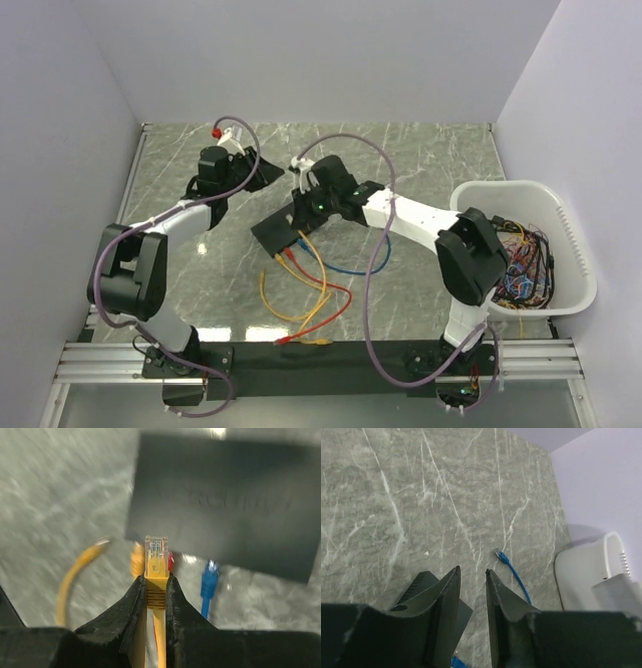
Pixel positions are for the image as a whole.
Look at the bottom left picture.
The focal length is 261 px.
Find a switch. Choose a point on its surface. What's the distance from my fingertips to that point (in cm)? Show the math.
Where the fingertips would meet: pixel (157, 581), depth ≈ 14.9 cm
Switch: pixel (234, 512), depth ≈ 21.2 cm
Forward = object depth - fingertip depth = 21.2 - 14.9 = 6.3 cm
Right of the fingertips ≈ 6.1 cm
Down from the fingertips ≈ -4.9 cm
Straight-line distance = √(forward² + right² + down²) = √(6.3² + 6.1² + (-4.9)²) = 10.0 cm
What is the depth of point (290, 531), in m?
0.197
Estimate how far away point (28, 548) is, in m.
0.333
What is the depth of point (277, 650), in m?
0.032
